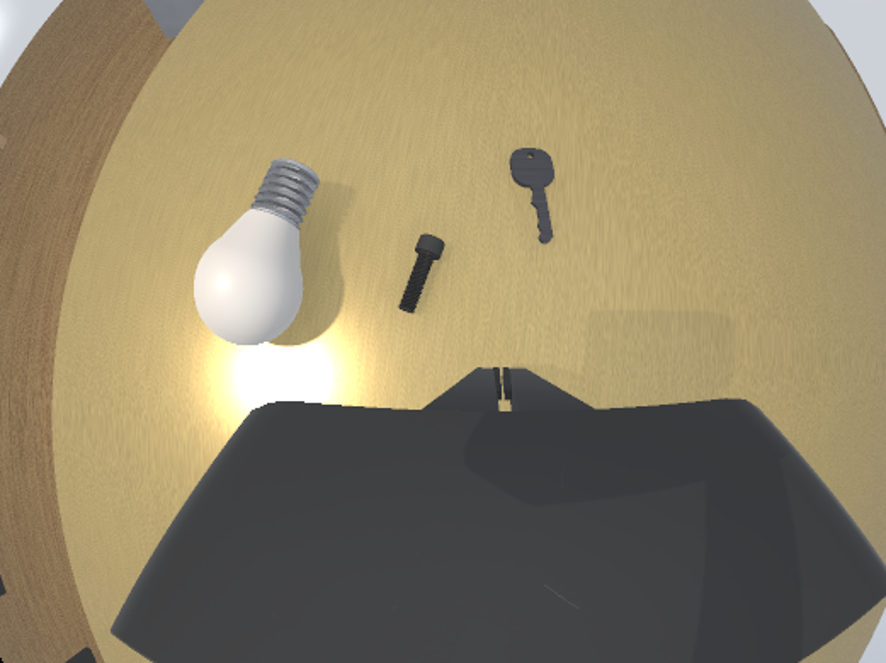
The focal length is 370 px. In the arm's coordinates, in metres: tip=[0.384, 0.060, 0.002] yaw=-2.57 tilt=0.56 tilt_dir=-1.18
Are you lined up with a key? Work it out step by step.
Key: at (534, 181)
Where the gripper would land: (485, 372)
Offset right in the image ≈ 0.024 m
Offset up in the image ≈ 0.097 m
Image right, in the arm's axes = (cos(yaw), sin(yaw)) = (cos(-2.57), sin(-2.57)) = (-0.841, -0.541)
Image up, in the arm's axes = (-sin(yaw), cos(yaw)) = (0.541, -0.841)
Move = offset right × image right + offset up × image up = 0.024 × (-0.841, -0.541) + 0.097 × (0.541, -0.841) = (0.032, -0.095) m
Goal = tip + move = (0.384, 0.060) + (0.032, -0.095) = (0.416, -0.035) m
Distance to move = √(0.032² + (-0.095)²) = 0.100 m
Lined up (within 0.02 m)? 0.100 ≥ 0.02, so no
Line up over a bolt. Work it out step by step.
Bolt: at (427, 252)
Where the gripper would land: (485, 372)
Offset right in the image ≈ -0.028 m
Offset up in the image ≈ 0.053 m
Image right, in the arm's axes = (cos(yaw), sin(yaw)) = (cos(-2.57), sin(-2.57)) = (-0.841, -0.541)
Image up, in the arm's axes = (-sin(yaw), cos(yaw)) = (0.541, -0.841)
Move = offset right × image right + offset up × image up = -0.028 × (-0.841, -0.541) + 0.053 × (0.541, -0.841) = (0.052, -0.029) m
Goal = tip + move = (0.384, 0.060) + (0.052, -0.029) = (0.436, 0.031) m
Distance to move = √(0.052² + (-0.029)²) = 0.060 m
Already lined up (within 0.02 m)? 0.060 ≥ 0.02, so no
